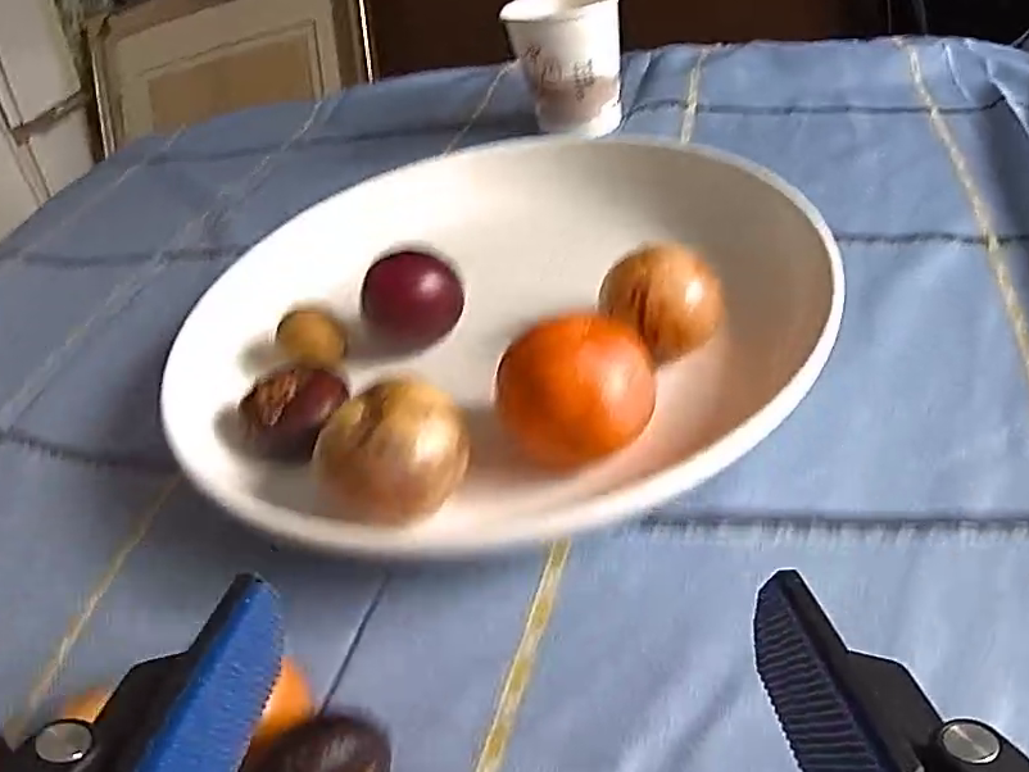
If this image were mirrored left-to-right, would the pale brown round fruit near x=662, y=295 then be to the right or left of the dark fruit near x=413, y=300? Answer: left
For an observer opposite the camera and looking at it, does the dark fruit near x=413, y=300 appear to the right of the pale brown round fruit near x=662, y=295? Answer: yes
